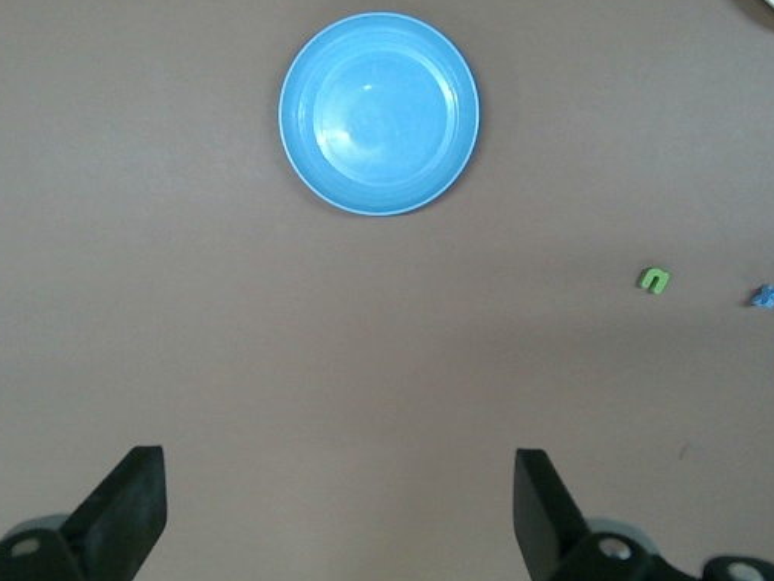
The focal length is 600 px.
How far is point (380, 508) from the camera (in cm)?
65.7
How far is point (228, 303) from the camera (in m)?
0.637
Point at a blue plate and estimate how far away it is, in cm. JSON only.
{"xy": [380, 107], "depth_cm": 60.7}
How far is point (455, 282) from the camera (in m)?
0.628
